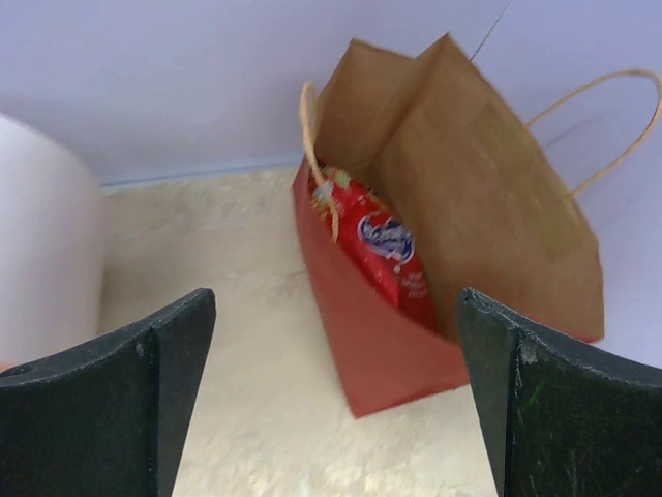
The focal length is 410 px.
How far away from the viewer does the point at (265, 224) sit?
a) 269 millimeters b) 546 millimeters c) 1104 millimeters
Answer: b
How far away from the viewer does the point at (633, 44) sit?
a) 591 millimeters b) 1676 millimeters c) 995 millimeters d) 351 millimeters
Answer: d
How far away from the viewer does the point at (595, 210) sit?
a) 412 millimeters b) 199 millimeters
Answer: a
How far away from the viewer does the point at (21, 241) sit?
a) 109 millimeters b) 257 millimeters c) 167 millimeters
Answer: b
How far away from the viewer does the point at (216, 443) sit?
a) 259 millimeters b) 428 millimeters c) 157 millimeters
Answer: b
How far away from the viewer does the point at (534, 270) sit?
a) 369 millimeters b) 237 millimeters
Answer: a
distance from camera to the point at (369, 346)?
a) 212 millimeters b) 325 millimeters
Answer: b
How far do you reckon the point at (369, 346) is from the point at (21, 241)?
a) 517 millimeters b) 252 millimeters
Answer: b
